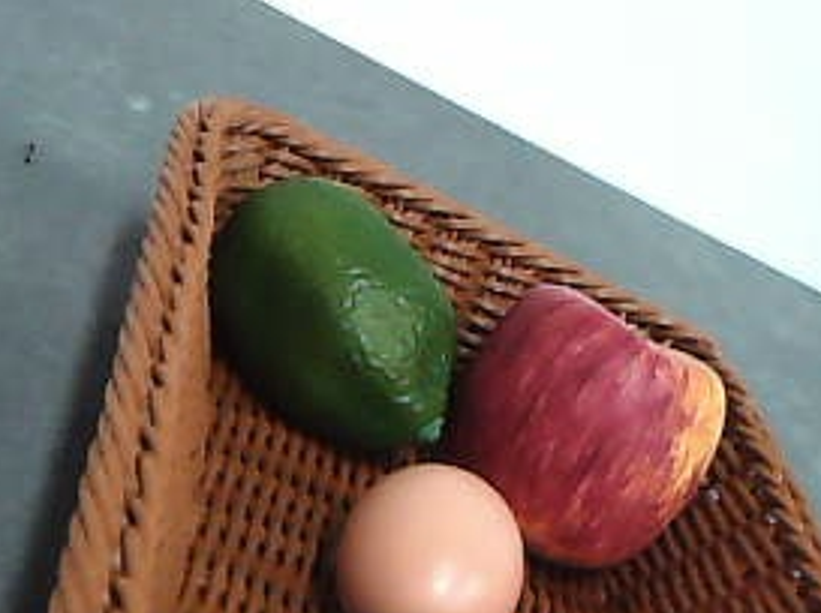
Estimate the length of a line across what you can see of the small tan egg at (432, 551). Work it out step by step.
True size ≈ 4.3 cm
Edges: (347, 519), (524, 585)
Size in pixels = √((524 − 347)² + (585 − 519)²) = 189 px
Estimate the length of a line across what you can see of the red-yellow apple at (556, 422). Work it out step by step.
True size ≈ 7.0 cm
Edges: (463, 370), (691, 499)
Size in pixels = √((691 − 463)² + (499 − 370)²) = 262 px
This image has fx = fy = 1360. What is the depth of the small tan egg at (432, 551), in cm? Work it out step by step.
Depth = focal length × true size ÷ size in pixels = 1360 × 4.3 ÷ 189 = 30.9 cm
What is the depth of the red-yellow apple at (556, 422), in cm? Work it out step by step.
Depth = focal length × true size ÷ size in pixels = 1360 × 7.0 ÷ 262 = 36.3 cm
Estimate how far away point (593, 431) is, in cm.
35.0
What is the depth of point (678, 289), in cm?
68.4
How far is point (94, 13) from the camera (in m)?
0.579
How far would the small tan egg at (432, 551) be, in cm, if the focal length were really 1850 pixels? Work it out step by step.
Depth = focal length × true size ÷ size in pixels = 1850 × 4.3 ÷ 189 = 42.1 cm
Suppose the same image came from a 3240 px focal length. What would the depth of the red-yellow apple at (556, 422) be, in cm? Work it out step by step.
Depth = focal length × true size ÷ size in pixels = 3240 × 7.0 ÷ 262 = 86.6 cm
